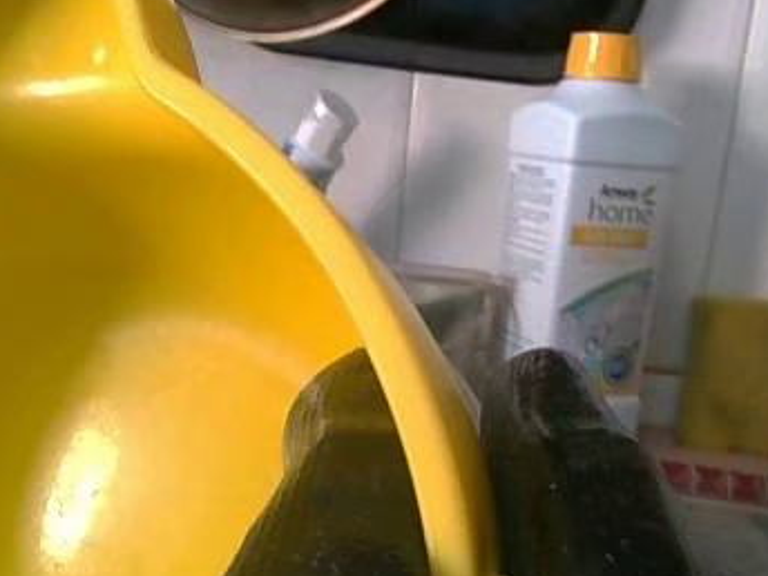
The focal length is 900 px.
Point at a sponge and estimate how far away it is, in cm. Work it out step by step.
Position in the image: (751, 358)
Edges: (736, 450), (755, 300)
Span in pixels = sqrt((755 - 736)**2 + (450 - 300)**2) = 151 px
Physical span ~ 8.7 cm
Distance from the camera = focal length * physical span / span in pixels = 900 * 8.7 / 151 = 51.9 cm
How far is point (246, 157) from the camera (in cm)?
7.4
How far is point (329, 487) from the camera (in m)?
0.065
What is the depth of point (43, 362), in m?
0.147
